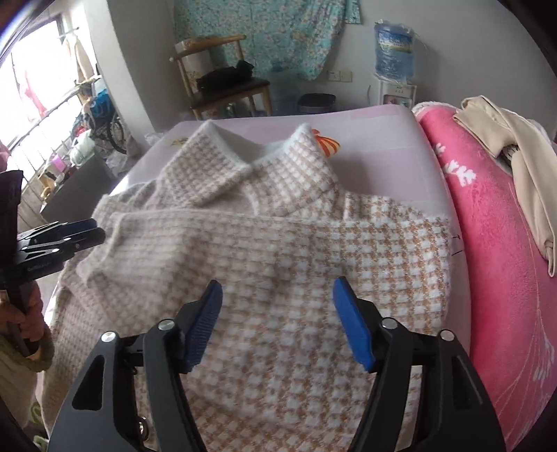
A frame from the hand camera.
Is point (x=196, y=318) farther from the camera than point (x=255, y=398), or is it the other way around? Point (x=255, y=398)
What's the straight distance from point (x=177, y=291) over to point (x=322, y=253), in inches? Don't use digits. Five inches
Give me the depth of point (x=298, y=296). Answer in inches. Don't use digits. Six inches
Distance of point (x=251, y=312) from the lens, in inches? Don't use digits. Six inches
